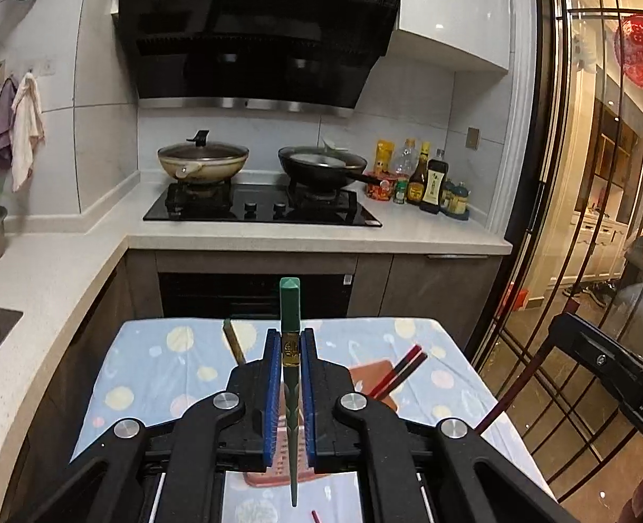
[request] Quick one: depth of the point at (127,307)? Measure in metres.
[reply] Somewhere near 0.823 metres.
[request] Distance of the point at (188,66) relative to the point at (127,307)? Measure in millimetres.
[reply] I'd say 875 millimetres.
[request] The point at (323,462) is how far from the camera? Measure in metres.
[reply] I'd say 0.064 metres.
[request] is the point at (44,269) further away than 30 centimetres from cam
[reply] Yes
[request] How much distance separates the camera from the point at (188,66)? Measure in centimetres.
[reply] About 96.8 centimetres from the camera.
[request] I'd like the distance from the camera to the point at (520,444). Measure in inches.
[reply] Close to 16.4 inches.
